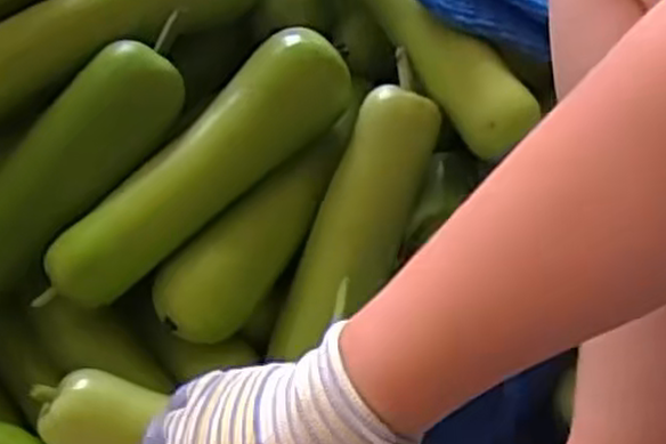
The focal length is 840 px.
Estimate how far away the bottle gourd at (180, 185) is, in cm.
55.4
